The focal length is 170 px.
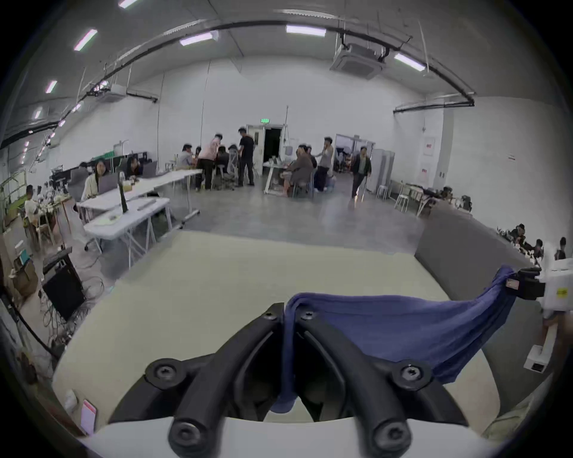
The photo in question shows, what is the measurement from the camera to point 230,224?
8.201ft

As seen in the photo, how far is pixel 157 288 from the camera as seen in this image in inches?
25.34

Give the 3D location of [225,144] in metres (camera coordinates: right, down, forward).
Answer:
(-2.459, -3.436, 6.033)

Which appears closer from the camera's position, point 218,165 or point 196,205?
point 196,205

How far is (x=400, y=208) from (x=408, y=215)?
2.138 ft

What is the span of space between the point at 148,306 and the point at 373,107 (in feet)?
27.016

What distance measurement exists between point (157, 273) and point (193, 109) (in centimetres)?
757.8

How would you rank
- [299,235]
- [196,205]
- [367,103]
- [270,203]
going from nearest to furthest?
1. [299,235]
2. [196,205]
3. [270,203]
4. [367,103]

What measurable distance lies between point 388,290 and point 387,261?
32.9 centimetres

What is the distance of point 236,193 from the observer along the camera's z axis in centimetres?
402.8

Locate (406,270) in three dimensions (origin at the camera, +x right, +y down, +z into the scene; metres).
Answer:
(0.839, 0.286, 0.981)

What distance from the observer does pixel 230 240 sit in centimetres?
114.7

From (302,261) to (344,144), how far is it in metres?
6.830

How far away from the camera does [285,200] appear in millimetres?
3909

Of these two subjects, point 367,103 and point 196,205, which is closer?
point 196,205

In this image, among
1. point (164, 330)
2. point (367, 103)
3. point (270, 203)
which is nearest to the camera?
point (164, 330)

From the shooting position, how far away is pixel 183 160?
356.3 centimetres

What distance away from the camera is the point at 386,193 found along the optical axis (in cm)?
557.8

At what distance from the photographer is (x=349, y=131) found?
577.5 centimetres

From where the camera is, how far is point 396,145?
5.836m

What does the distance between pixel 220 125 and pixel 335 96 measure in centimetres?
469.5

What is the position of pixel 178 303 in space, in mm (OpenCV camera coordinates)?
(-479, 326, 610)
